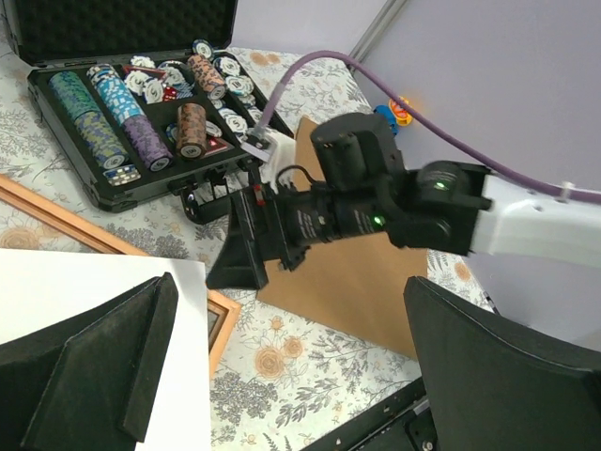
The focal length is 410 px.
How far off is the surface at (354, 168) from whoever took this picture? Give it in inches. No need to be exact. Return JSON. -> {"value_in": 14}
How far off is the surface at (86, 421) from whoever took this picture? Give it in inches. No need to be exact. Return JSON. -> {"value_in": 3}
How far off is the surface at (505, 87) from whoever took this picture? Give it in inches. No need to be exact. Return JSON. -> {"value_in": 30}
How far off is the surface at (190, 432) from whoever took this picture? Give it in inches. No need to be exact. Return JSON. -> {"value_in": 17}
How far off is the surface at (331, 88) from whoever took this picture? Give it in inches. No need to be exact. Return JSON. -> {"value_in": 36}
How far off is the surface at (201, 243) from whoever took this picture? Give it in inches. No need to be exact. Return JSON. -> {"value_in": 22}
